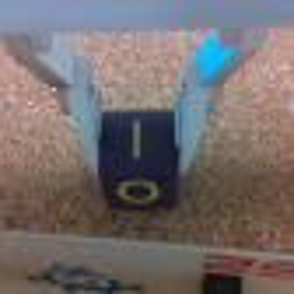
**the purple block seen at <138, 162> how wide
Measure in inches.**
About 1.4 in.

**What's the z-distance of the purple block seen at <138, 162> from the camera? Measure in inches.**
Depth: 6.9 in.

